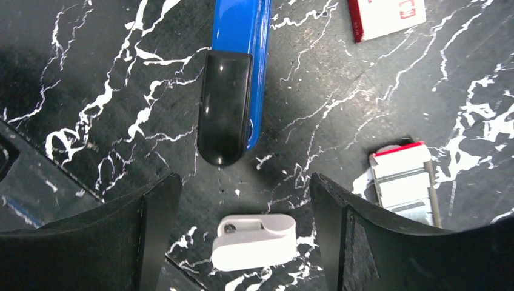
Counting only the direction the gripper points, the small red-and-white box @ (x=380, y=16) is ahead of the jaw tips by 82 mm.
To be in line with the small red-and-white box @ (x=380, y=16), the fingertips should slide 85 mm to the right.
The gripper's remaining advance to be level with the stapler @ (x=234, y=72) is 37 mm.
